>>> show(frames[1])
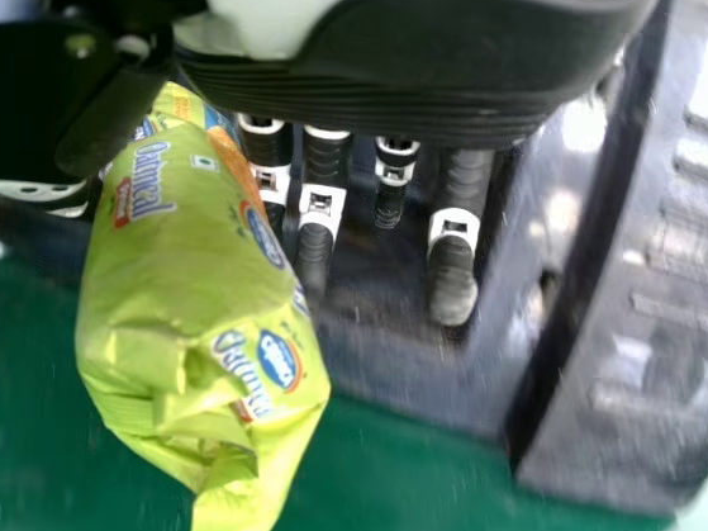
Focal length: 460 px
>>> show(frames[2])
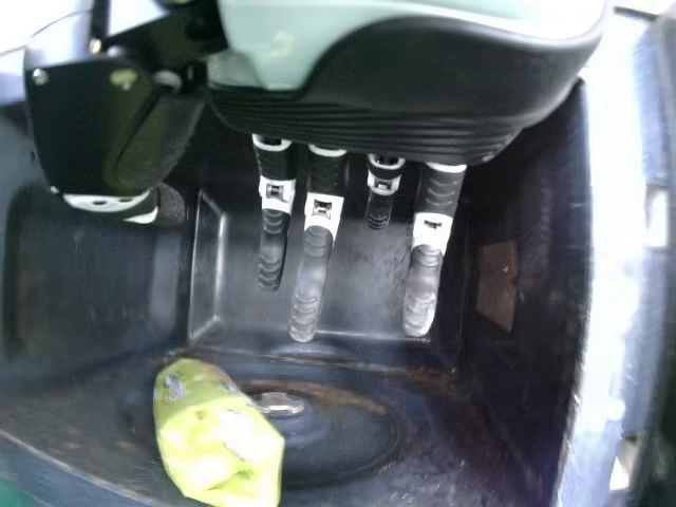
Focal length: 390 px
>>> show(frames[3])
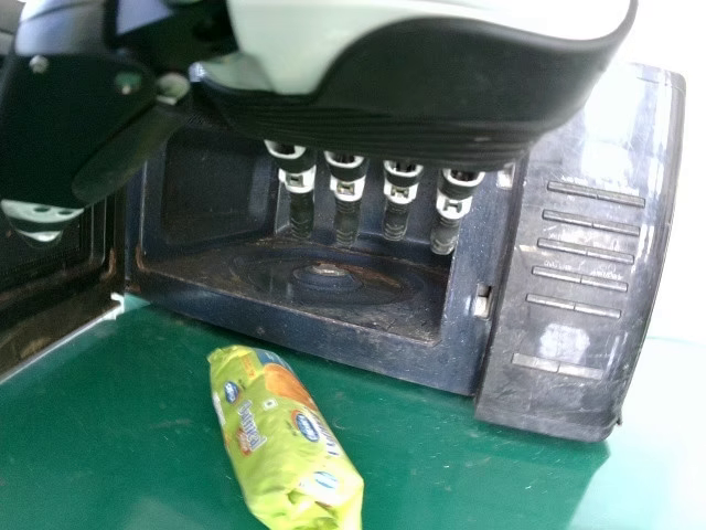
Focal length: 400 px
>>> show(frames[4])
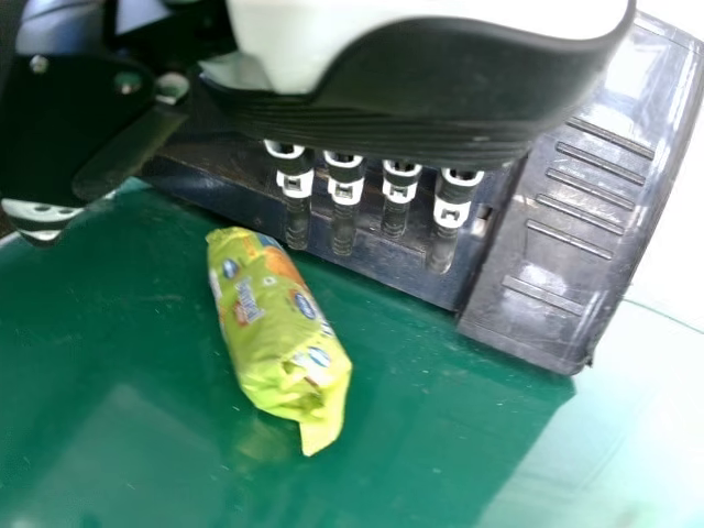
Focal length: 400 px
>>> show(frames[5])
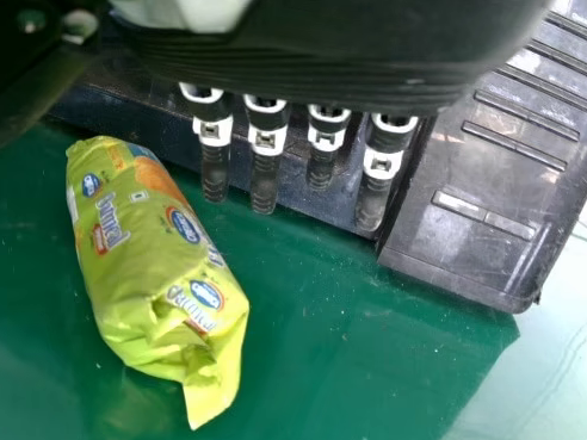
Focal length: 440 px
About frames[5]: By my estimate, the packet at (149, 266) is 0.128 m from the camera.
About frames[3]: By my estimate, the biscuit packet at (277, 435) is 0.167 m from the camera.
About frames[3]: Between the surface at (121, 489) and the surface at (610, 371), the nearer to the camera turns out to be the surface at (121, 489).
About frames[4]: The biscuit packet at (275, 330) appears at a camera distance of 0.166 m.
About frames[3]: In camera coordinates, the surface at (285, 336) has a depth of 0.331 m.
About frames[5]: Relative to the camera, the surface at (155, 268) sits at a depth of 0.127 m.
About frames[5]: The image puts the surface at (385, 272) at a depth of 0.271 m.
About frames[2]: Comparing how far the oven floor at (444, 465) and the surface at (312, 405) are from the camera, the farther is the surface at (312, 405).
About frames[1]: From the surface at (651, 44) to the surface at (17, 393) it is 0.298 m.
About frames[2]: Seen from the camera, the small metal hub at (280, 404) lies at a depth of 0.270 m.
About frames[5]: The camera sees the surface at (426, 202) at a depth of 0.234 m.
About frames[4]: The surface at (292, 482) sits 0.147 m from the camera.
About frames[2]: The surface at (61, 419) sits 0.169 m from the camera.
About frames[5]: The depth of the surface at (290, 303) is 0.211 m.
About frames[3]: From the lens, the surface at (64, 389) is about 0.217 m away.
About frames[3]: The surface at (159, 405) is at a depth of 0.233 m.
